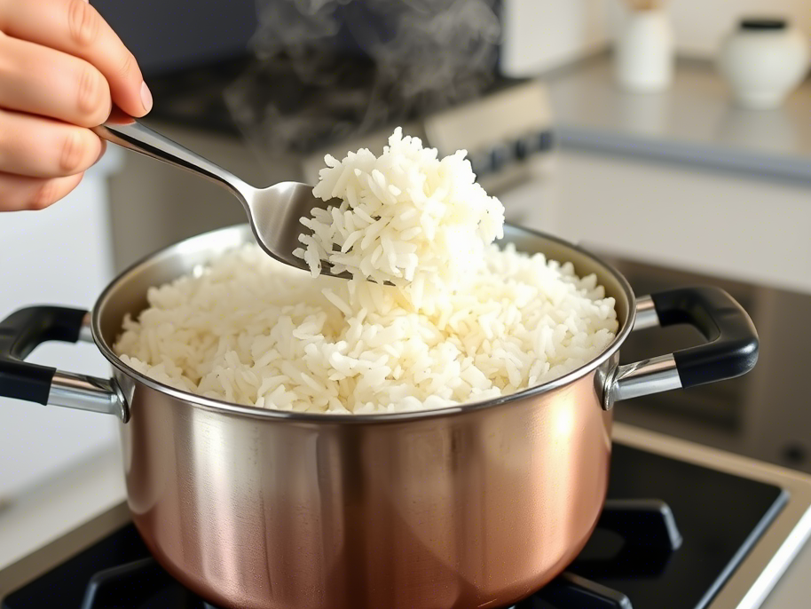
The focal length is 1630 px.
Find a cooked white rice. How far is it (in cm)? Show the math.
Pixel: (366, 333)
Opposite edges: (119, 340), (617, 329)
Apparent span = √((617 - 119)² + (340 - 329)²) = 498 px
Actual span ≈ 21.9 cm
Distance from the camera = focal length · actual span / apparent span = 1630 · 21.9 / 498 = 71.7 cm
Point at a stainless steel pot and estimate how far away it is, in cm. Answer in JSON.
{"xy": [362, 472], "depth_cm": 63.4}
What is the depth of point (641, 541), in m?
0.757
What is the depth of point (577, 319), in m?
0.721
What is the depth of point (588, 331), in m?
0.723
